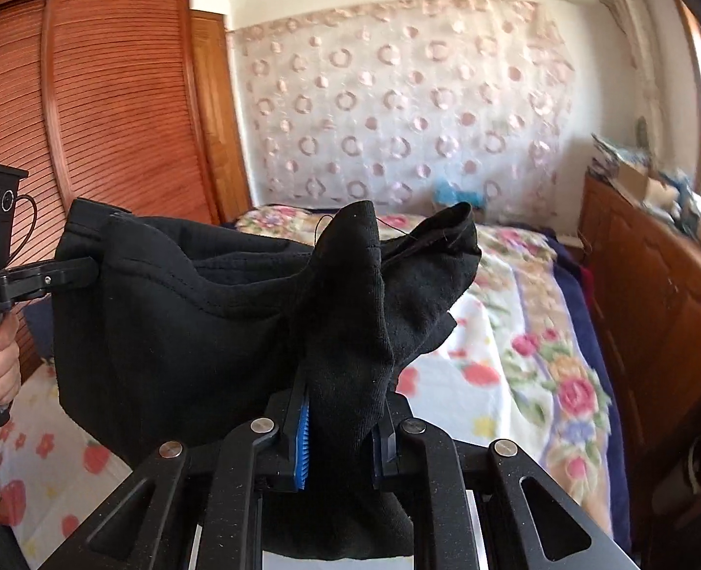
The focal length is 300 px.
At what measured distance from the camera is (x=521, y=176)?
1616mm

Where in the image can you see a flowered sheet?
(525, 366)

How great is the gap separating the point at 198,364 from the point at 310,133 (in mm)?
2111

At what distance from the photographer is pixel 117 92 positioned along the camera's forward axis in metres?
0.701

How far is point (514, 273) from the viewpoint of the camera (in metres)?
1.004

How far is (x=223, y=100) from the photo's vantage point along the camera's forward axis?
5.976 feet

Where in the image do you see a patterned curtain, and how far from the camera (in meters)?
(403, 107), 1.647 meters

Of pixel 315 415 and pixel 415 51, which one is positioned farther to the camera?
pixel 415 51

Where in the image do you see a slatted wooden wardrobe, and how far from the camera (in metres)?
[110, 117], 0.716 metres

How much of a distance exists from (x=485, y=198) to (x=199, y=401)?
2.006 meters

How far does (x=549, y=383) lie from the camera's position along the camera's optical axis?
599 millimetres

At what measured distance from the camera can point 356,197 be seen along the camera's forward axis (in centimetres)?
207.0

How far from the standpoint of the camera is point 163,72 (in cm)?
87.0

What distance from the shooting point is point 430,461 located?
0.194 ft

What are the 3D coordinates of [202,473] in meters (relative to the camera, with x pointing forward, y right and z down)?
(0.058, -0.036, 0.047)

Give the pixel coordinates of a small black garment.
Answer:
(183,322)

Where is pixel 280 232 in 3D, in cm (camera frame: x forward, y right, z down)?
(137.9, -32.4, -24.8)

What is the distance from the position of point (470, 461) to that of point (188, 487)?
71mm

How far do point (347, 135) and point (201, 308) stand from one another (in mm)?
1991

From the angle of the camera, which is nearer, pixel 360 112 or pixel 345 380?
pixel 345 380
